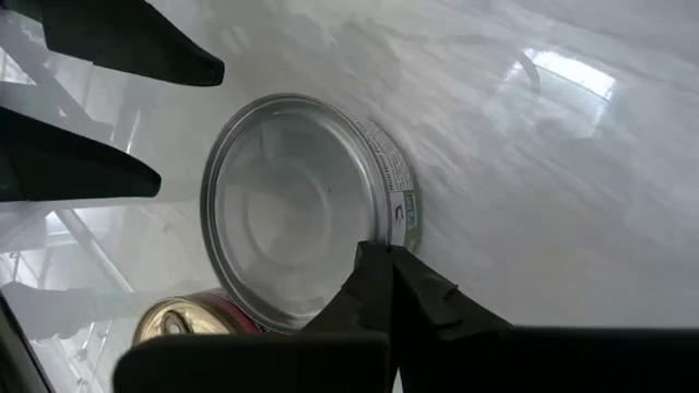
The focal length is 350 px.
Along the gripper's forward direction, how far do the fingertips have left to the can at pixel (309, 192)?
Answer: 15 millimetres.
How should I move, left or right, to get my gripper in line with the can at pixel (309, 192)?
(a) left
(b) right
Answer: a
